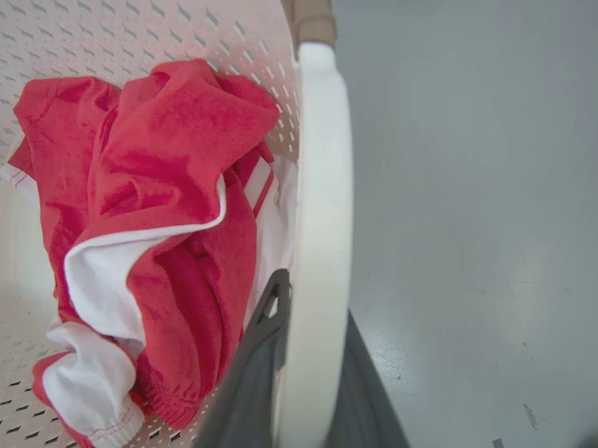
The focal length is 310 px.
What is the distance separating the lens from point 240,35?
5.15 inches

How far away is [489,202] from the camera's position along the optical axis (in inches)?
8.16

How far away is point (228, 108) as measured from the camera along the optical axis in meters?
0.125

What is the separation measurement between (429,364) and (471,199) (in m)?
0.117

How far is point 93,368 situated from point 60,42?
16.7 centimetres

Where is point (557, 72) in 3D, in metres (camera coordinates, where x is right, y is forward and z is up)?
(0.169, 0.203, 0.099)

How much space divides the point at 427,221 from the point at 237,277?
0.472ft

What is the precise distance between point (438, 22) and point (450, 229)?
0.475 feet

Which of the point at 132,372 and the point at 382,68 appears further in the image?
the point at 382,68

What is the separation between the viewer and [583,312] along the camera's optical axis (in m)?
0.192

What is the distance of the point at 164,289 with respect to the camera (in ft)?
0.441

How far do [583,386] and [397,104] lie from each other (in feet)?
0.750

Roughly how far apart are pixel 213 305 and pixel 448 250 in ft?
0.526

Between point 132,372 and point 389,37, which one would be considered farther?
point 389,37

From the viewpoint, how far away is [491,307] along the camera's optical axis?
202 mm

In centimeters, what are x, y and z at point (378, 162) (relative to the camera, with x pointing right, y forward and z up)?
(6.0, 23.5, 4.6)

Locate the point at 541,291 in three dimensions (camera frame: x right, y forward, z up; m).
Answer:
(0.160, 0.197, -0.044)

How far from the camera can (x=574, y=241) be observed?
0.195 m

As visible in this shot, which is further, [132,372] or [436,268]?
[436,268]

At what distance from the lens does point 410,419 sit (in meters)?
0.207

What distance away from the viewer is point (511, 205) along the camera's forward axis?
20.4 centimetres
